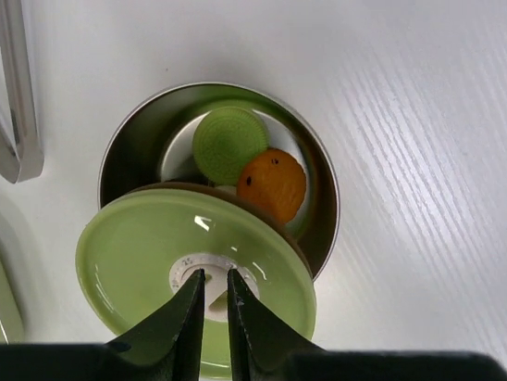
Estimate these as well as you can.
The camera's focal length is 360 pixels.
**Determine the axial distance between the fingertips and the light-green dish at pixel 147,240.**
19 mm.

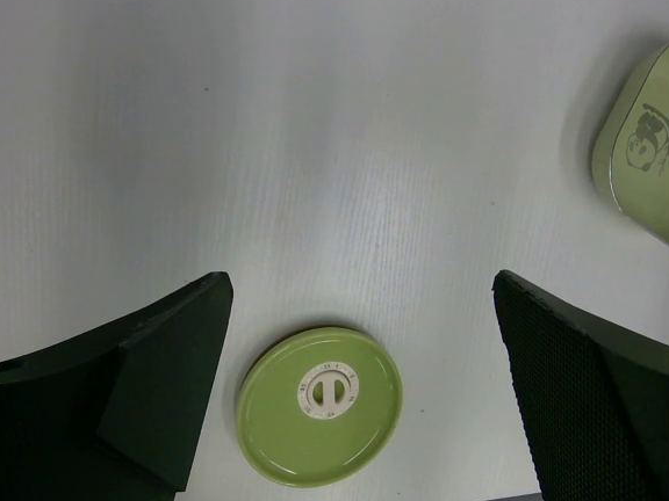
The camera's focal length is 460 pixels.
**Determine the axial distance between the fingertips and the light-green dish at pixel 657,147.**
207 mm.

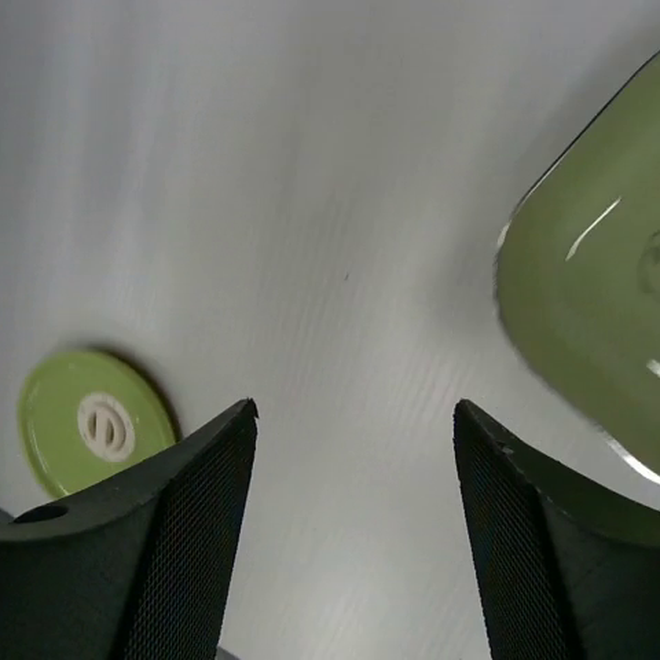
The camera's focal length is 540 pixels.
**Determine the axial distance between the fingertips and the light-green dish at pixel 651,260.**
78 mm.

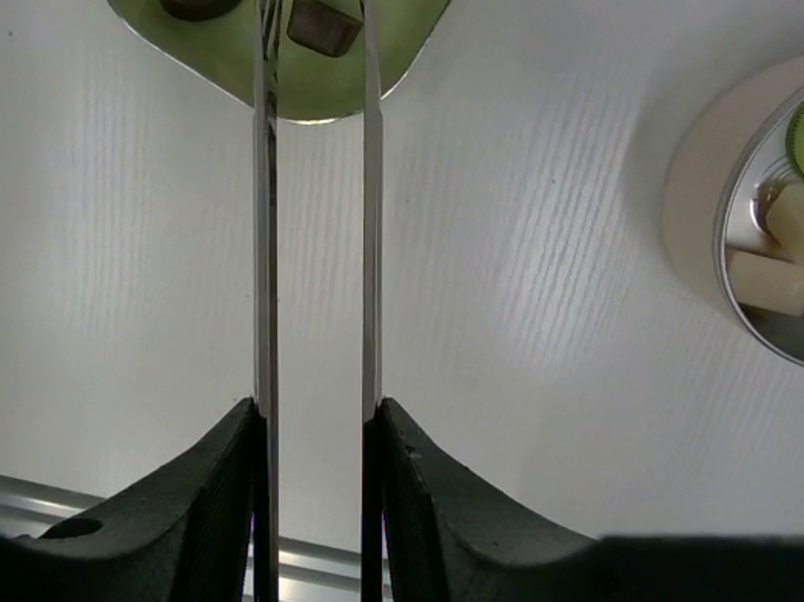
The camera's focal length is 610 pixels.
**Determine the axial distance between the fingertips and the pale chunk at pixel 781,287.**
91 mm.

